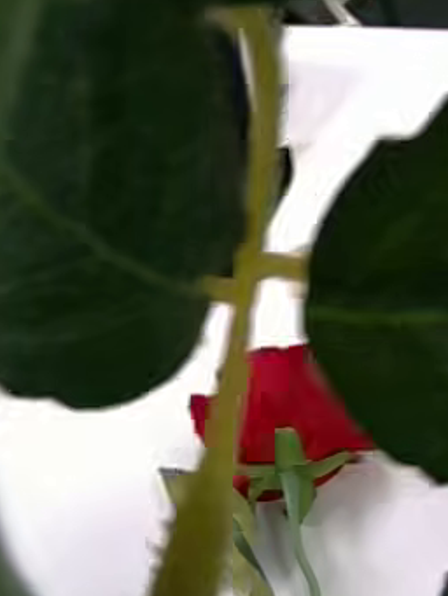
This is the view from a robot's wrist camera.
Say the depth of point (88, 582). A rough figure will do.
About 41 cm
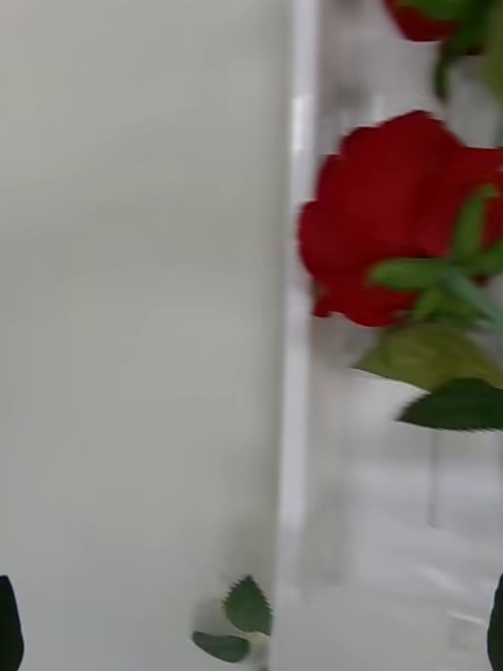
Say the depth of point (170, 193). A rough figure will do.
About 34 cm
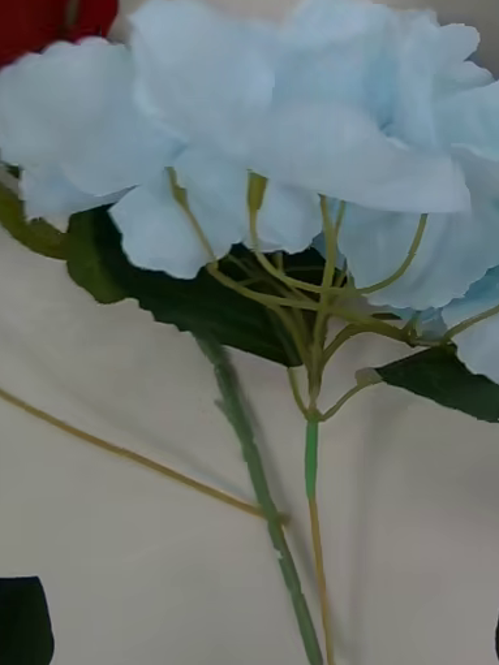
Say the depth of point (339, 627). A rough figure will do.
About 21 cm
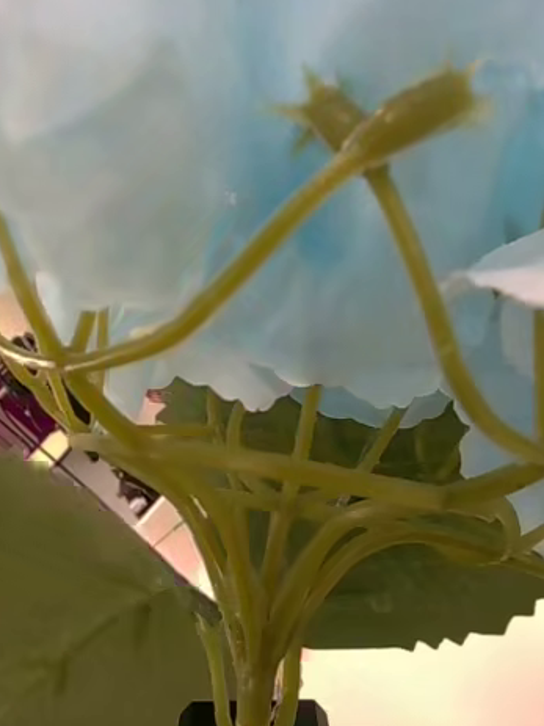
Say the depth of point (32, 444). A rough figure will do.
About 199 cm
